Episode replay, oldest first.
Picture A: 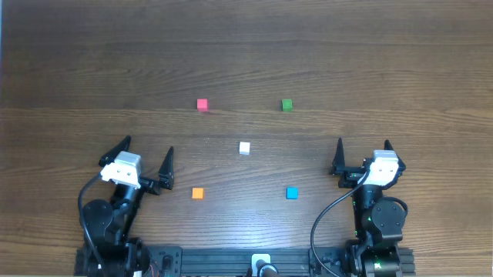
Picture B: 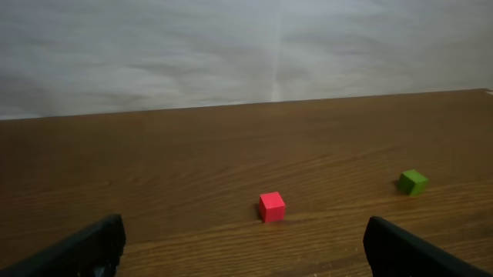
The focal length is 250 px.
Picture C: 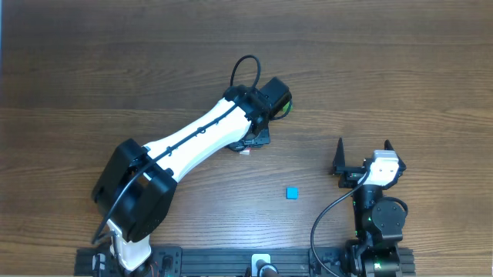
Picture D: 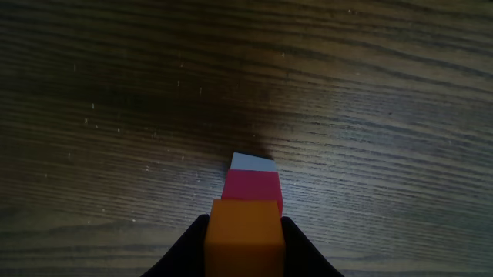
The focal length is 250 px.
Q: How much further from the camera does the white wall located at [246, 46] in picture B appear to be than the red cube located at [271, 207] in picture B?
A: 283mm behind.
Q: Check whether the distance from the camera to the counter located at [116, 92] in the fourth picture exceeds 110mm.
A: yes
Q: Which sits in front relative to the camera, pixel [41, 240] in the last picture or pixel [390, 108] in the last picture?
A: Pixel [390, 108] in the last picture is closer to the camera.
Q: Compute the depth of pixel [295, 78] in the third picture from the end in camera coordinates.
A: Depth: 663mm.
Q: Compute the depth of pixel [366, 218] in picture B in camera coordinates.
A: 330mm, roughly.
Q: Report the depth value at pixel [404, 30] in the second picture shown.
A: Around 669mm.
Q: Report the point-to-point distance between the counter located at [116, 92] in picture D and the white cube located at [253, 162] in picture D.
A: roughly 90mm
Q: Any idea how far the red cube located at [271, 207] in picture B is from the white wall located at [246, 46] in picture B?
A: About 417mm.
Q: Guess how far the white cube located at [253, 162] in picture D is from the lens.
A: Approximately 148mm.
